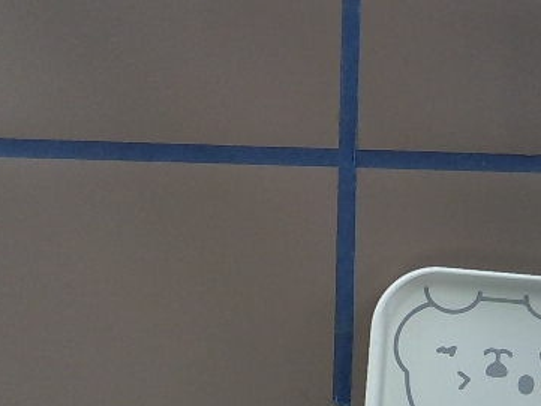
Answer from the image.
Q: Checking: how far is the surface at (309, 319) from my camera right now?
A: Its depth is about 37.2 cm.
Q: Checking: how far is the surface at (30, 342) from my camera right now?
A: Its depth is about 37.0 cm.
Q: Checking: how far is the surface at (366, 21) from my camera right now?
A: Its depth is about 38.2 cm.
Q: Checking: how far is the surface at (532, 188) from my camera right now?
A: Its depth is about 37.8 cm.
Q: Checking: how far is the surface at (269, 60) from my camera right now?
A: Its depth is about 38.0 cm.
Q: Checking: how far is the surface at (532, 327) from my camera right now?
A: Its depth is about 37.2 cm.
